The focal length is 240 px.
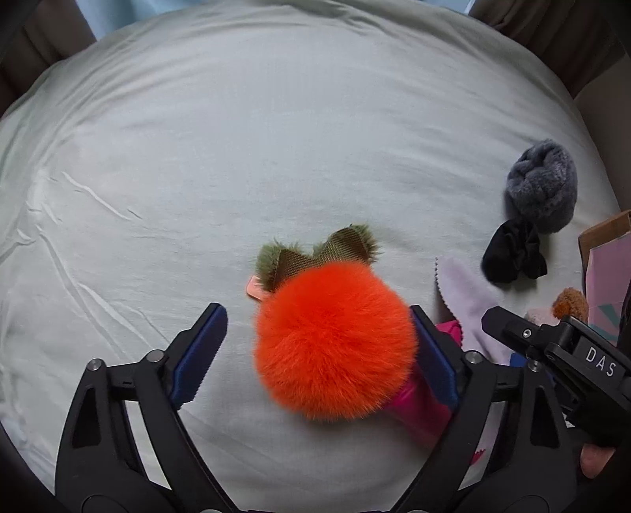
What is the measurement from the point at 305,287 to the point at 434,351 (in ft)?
0.18

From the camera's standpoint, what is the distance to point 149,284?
0.444 feet

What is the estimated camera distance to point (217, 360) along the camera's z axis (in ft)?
0.42

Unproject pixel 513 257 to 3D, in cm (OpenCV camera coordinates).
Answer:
(16.0, 1.2, 14.8)

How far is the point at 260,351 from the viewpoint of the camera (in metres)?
0.09

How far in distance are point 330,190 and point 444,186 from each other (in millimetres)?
97

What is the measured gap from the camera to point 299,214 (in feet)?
0.52

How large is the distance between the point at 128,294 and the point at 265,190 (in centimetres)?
12.5

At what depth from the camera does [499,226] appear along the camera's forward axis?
17.1cm

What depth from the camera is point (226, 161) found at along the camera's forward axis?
165 millimetres

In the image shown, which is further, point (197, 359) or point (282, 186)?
point (282, 186)

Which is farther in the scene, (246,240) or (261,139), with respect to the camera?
(261,139)

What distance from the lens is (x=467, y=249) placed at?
6.39 inches

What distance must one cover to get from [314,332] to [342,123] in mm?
168

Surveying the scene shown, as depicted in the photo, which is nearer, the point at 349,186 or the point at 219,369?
the point at 219,369

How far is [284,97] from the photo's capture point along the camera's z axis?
0.615ft

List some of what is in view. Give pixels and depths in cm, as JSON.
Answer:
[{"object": "pale green sheet", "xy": [237, 158], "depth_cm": 16.6}]

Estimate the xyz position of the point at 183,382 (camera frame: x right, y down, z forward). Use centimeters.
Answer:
(-4.5, 4.7, 6.3)
